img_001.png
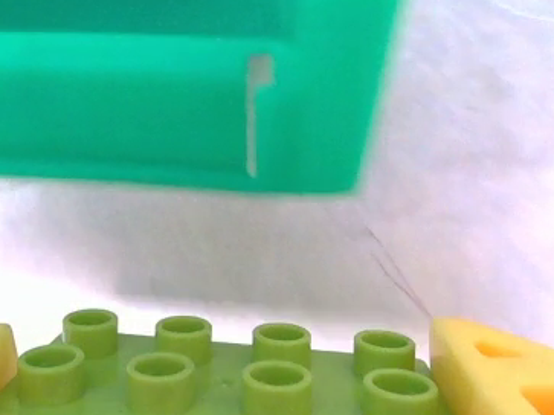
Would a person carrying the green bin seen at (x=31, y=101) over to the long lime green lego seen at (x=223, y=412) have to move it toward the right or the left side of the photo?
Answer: right
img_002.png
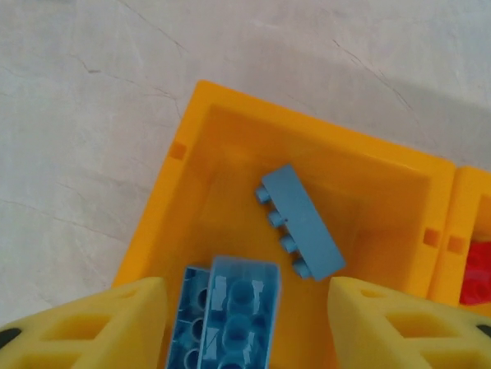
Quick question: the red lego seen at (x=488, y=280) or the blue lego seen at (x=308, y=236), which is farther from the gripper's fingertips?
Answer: red lego
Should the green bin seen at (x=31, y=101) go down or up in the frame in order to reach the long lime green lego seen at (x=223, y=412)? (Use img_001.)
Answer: down
